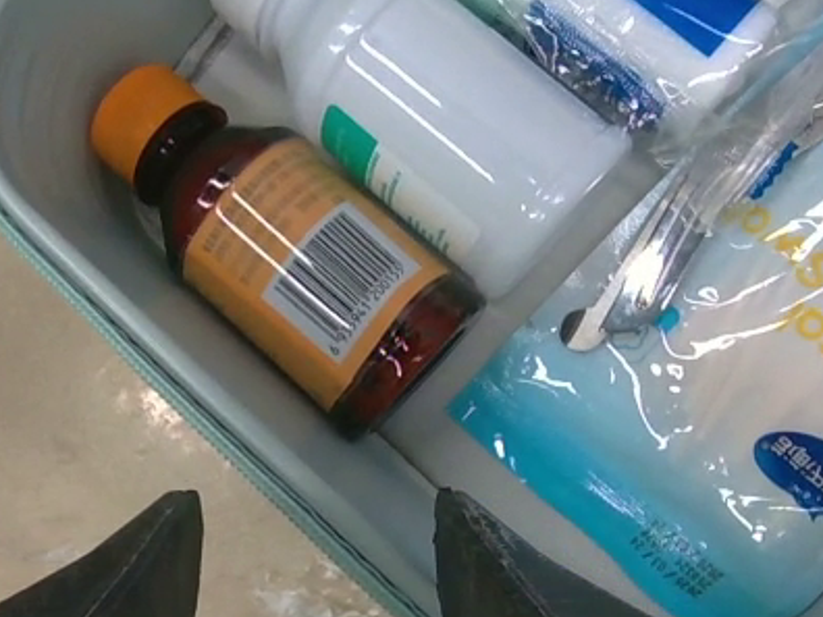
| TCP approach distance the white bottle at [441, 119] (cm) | 7 |
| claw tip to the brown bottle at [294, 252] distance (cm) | 6 |
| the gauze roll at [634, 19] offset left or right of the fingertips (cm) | right 6 |
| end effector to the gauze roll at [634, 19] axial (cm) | 8 |
